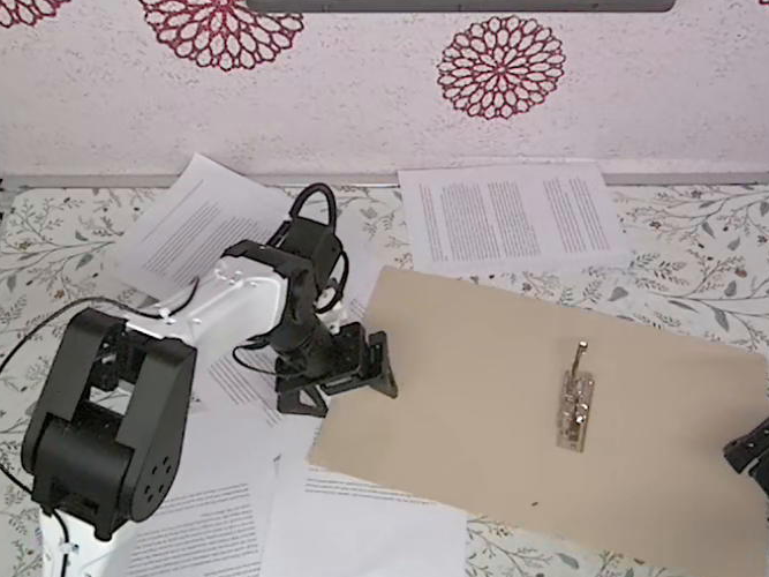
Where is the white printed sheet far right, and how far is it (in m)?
(542, 219), 1.195 m
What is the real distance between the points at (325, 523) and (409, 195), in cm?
50.0
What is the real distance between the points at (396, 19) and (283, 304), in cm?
49.1
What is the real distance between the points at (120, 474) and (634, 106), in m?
0.909
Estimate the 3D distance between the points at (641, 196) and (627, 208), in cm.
3.3
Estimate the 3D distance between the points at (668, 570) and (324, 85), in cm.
72.0
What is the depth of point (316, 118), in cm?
120.3
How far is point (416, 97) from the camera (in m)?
1.184
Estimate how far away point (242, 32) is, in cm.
110.0
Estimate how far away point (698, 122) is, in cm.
121.8
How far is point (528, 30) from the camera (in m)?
1.104
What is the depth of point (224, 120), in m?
1.198
